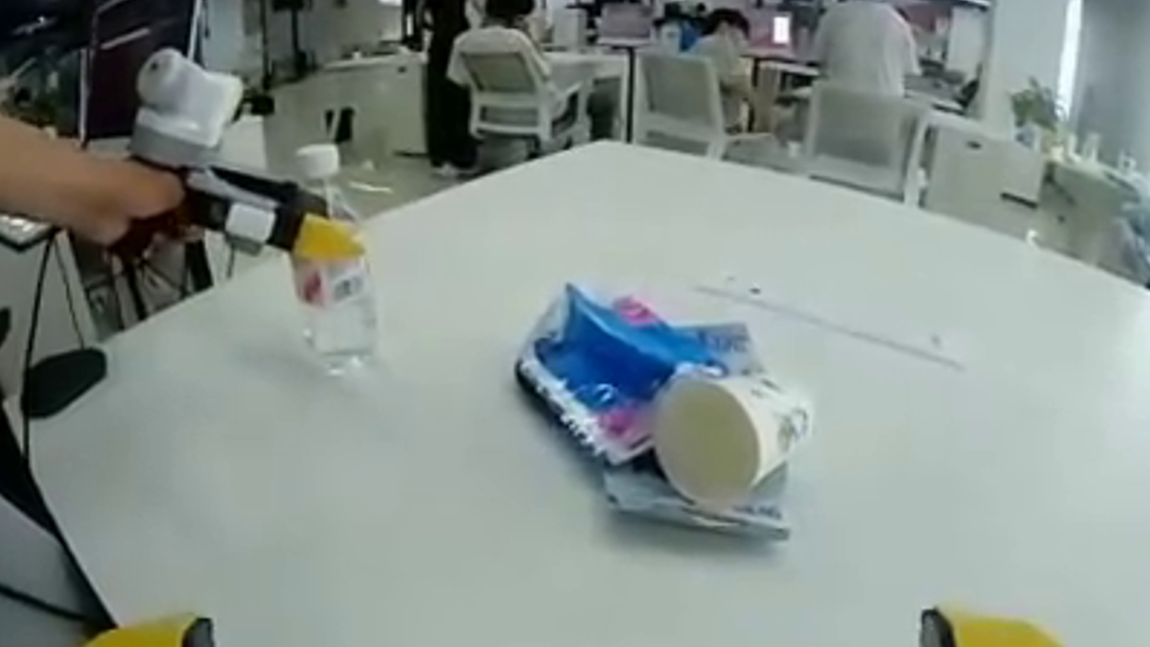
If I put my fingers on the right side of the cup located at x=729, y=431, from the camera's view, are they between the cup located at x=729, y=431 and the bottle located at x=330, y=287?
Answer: No.
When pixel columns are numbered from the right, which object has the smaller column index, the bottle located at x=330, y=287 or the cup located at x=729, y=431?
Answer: The cup.
